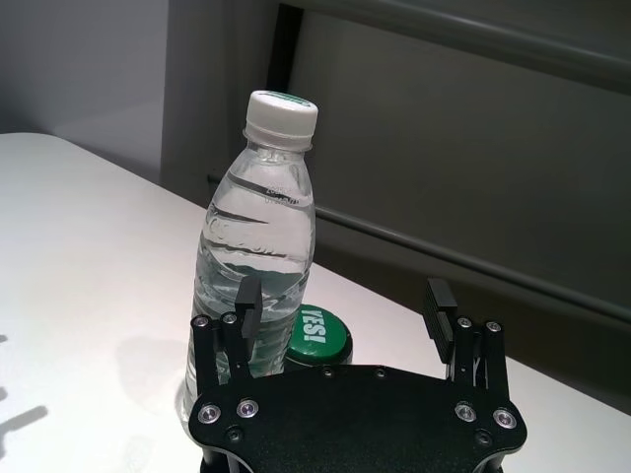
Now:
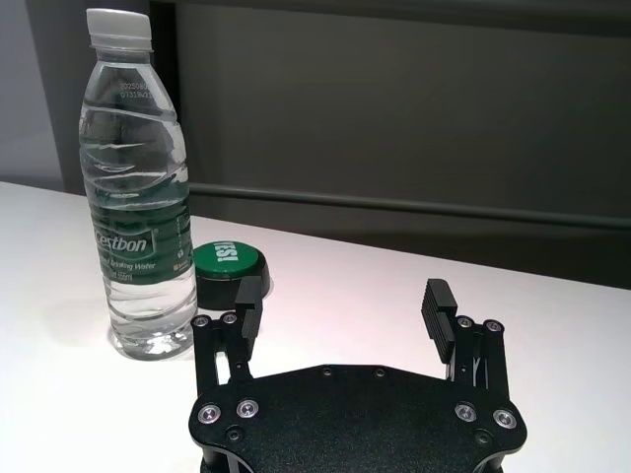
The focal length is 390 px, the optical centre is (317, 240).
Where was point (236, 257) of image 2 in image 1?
[324, 338]
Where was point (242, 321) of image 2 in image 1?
on the gripper
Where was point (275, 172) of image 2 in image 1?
[365, 189]
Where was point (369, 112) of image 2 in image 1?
[485, 152]
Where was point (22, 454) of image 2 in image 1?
out of view
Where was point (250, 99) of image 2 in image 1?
[360, 109]
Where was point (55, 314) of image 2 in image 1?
[128, 352]
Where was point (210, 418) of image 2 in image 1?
on the gripper
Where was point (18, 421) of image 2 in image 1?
out of view
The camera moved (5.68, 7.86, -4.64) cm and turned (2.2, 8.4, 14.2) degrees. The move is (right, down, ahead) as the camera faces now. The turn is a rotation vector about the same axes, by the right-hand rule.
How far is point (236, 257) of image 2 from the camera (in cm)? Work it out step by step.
Same point in image 1: (324, 338)
Lens distortion: small
Corrected for the turn = (324, 338) rotated by (-2.2, -8.4, -14.2) degrees = (293, 357)
Disparity in y = 357 − 257 = 100 px
Pixels from centre = 357 − 240 = 117 px
Depth = (focal length × move down − pixels from centre × move ahead) / disparity = (390 × 7.86 − 117 × (-4.64)) / 100 = (3065.4 − (-542.88)) / 100 = 3608.28 / 100 = 36.1 cm
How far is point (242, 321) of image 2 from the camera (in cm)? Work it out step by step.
Same point in image 1: it moves with the camera, so can't triangulate
Estimated depth ≈ 15.1 cm
